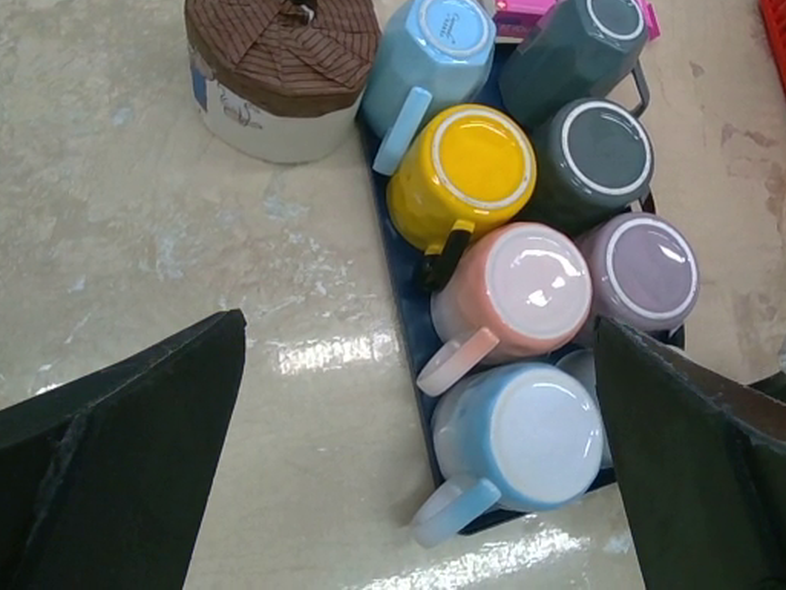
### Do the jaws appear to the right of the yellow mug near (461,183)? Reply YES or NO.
NO

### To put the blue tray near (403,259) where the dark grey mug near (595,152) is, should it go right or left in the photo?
Right

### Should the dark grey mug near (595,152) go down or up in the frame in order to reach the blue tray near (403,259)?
Down

